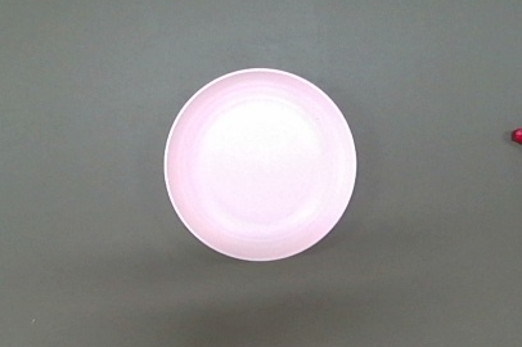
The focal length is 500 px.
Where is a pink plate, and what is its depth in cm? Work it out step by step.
Position in the image: (259, 157)
Endpoints: (260, 68), (260, 260)
Span in pixels = 260 − 68 = 192 px
True span ≈ 19.7 cm
Distance from the camera = focal length × true span / span in pixels = 500 × 19.7 / 192 = 51.3 cm
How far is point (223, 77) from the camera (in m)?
0.501
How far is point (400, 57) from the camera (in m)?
0.516
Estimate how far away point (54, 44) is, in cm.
52.3
